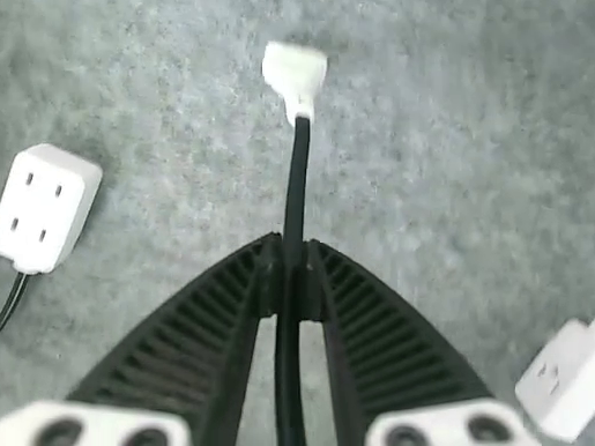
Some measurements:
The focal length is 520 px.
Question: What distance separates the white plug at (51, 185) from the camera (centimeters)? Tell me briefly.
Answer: The white plug at (51, 185) sits 21.2 centimeters from the camera.

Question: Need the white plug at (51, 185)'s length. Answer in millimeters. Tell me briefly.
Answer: End to end, the white plug at (51, 185) spans about 55 millimeters.

